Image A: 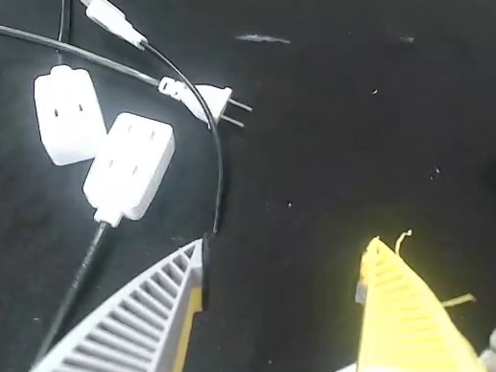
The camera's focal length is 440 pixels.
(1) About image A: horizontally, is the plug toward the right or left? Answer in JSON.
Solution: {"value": "left"}
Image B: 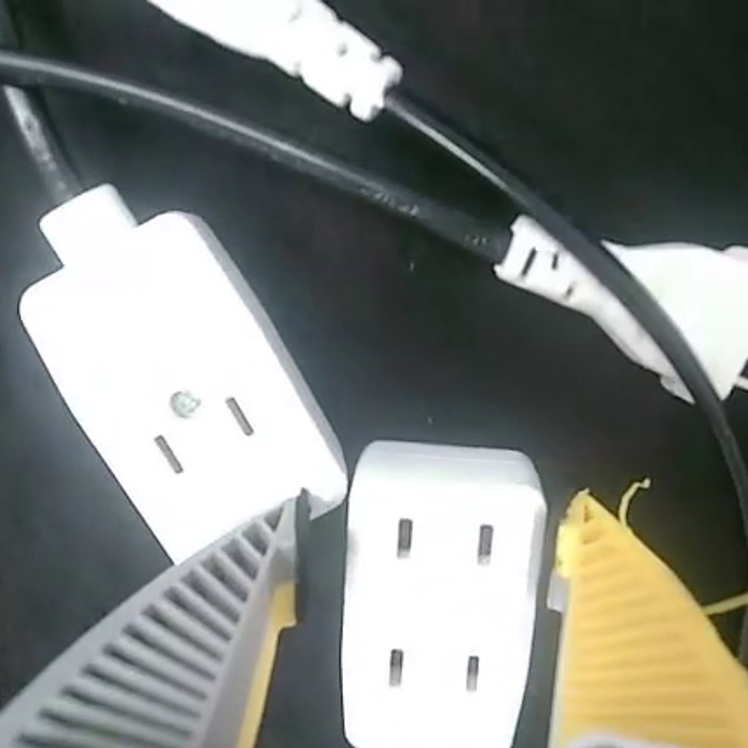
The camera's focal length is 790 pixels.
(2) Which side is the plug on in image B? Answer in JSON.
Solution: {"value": "left"}
